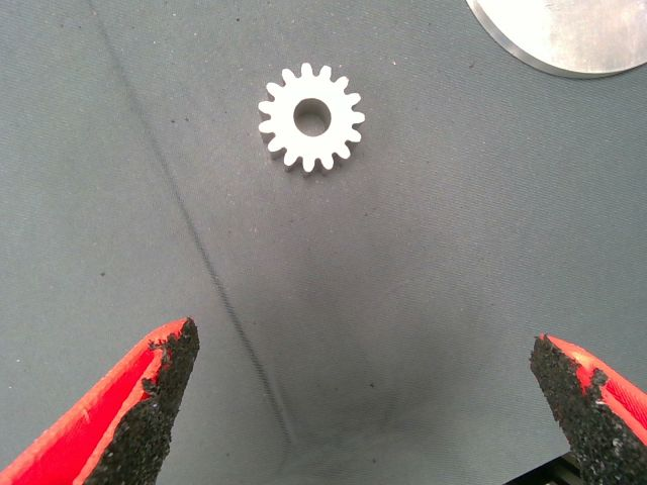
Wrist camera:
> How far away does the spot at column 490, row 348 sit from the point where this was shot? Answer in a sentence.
The range from the camera to the spot at column 490, row 348 is 20 cm.
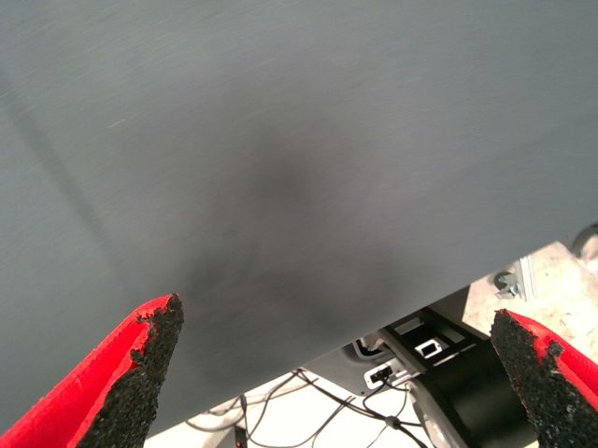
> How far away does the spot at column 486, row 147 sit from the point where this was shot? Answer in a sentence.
The range from the camera to the spot at column 486, row 147 is 17 cm.
